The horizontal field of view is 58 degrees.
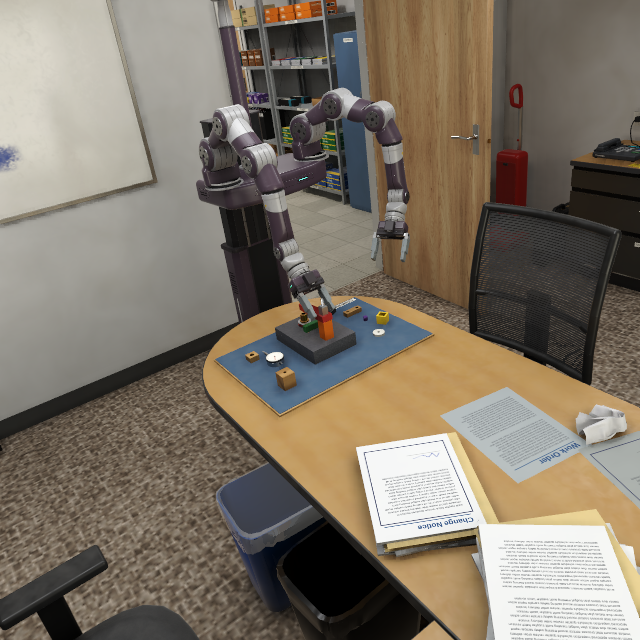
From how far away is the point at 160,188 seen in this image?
291.0cm

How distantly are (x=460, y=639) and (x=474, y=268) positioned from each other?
3.987 ft

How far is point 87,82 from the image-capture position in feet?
8.37

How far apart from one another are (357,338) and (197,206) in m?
1.60

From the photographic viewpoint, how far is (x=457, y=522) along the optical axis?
111.4 centimetres

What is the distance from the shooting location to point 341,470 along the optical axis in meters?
1.32

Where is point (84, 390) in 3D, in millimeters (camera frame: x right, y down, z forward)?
(-1243, 372, 3018)

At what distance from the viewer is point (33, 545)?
2.21m

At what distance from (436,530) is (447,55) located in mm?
2508

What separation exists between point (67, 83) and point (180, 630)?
2277 millimetres

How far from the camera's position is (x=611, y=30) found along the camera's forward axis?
3405mm

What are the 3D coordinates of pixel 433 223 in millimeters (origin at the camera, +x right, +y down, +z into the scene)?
(675, -574, 3403)

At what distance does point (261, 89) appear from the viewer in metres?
6.82

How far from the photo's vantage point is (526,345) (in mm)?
1895

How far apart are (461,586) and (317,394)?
2.208 feet

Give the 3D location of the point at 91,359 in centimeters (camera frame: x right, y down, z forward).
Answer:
(-119.5, 20.7, 299.0)

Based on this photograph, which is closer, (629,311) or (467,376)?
(467,376)

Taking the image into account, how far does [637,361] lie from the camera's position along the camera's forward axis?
2771 millimetres

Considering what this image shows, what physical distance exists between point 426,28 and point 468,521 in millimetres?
2620

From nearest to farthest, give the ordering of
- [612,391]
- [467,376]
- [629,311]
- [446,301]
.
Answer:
1. [467,376]
2. [612,391]
3. [629,311]
4. [446,301]

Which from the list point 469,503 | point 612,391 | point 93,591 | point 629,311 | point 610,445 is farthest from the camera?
point 629,311

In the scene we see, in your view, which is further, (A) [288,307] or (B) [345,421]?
(A) [288,307]

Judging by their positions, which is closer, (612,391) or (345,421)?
(345,421)
